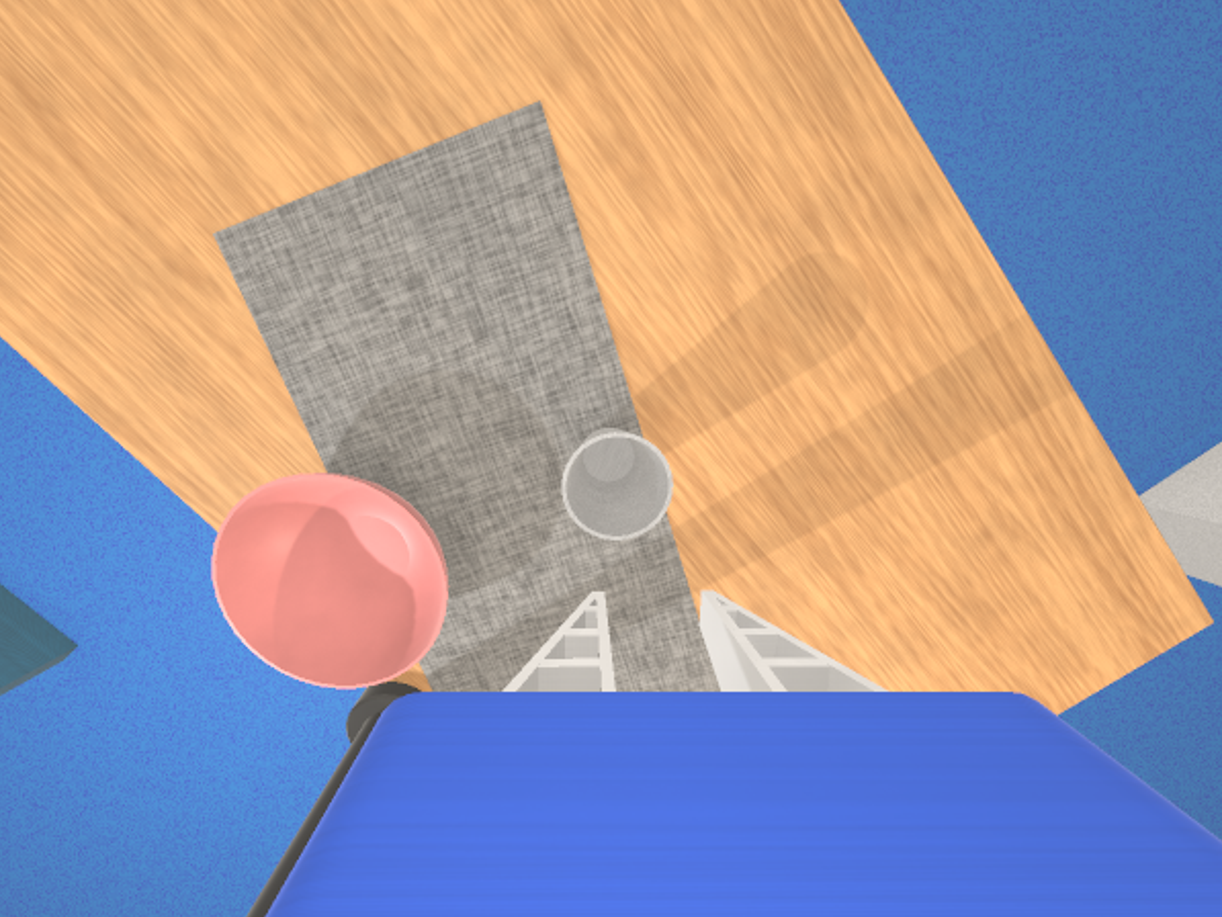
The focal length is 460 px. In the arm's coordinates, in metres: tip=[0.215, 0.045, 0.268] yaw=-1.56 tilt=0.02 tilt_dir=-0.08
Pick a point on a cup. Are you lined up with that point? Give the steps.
Cup: pixel (617, 486)
Where the gripper would land: (612, 467)
Error right in the image ≈ 0.003 m
Error up in the image ≈ -0.013 m
Image right, in the arm's axes = (cos(yaw), sin(yaw)) = (cos(-1.56), sin(-1.56)) = (0.011, -1.000)
Image up, in the arm's axes = (-sin(yaw), cos(yaw)) = (1.000, 0.011)
Move = error right × image right + error up × image up = 0.003 × (0.011, -1.000) + (-0.013) × (1.000, 0.011) = (-0.013, -0.003) m
Goal = tip + move = (0.215, 0.045) + (-0.013, -0.003) = (0.202, 0.042) m
Distance to move = √((-0.013)² + (-0.003)²) = 0.013 m
Lined up (within 0.02 m)? 0.013 < 0.02, so yes
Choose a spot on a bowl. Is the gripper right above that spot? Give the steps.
Bowl: pixel (330, 580)
Where the gripper would land: (612, 467)
Error right in the image ≈ -0.271 m
Error up in the image ≈ -0.107 m
Image right, in the arm's axes = (cos(yaw), sin(yaw)) = (cos(-1.56), sin(-1.56)) = (0.011, -1.000)
Image up, in the arm's axes = (-sin(yaw), cos(yaw)) = (1.000, 0.011)
Move = error right × image right + error up × image up = -0.271 × (0.011, -1.000) + (-0.107) × (1.000, 0.011) = (-0.110, 0.270) m
Goal = tip + move = (0.215, 0.045) + (-0.110, 0.270) = (0.105, 0.315) m
Distance to move = √((-0.110)² + 0.270²) = 0.292 m
Lined up (within 0.02 m)? 0.292 ≥ 0.02, so no
